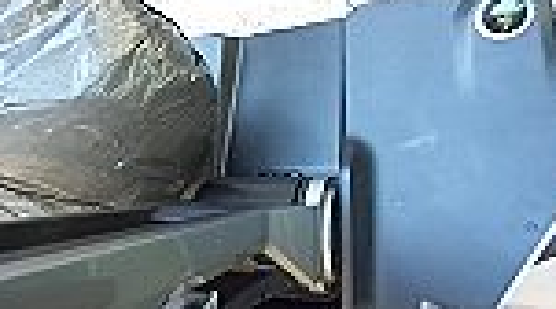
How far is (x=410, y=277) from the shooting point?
36.9cm

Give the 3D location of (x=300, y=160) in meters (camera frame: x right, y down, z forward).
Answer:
(0.032, 0.008, 0.481)

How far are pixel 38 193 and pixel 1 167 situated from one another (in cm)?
3.2

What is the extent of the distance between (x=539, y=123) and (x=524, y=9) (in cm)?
12.9

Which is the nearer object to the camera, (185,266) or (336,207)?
(185,266)

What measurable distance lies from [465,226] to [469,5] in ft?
0.855

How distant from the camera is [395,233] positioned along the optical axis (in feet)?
1.253

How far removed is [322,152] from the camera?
46.8cm

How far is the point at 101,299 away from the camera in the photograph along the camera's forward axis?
5.19 inches

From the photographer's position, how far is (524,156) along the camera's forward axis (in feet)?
1.195

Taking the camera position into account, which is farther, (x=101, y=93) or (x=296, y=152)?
(x=296, y=152)

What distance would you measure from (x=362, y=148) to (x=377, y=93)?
7.7cm

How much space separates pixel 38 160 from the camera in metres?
0.259

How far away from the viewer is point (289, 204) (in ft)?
1.032

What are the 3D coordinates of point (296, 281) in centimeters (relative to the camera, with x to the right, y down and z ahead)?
(1.7, 11.6, 30.4)

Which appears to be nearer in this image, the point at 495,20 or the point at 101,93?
the point at 101,93

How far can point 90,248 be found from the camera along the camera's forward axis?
0.135 metres
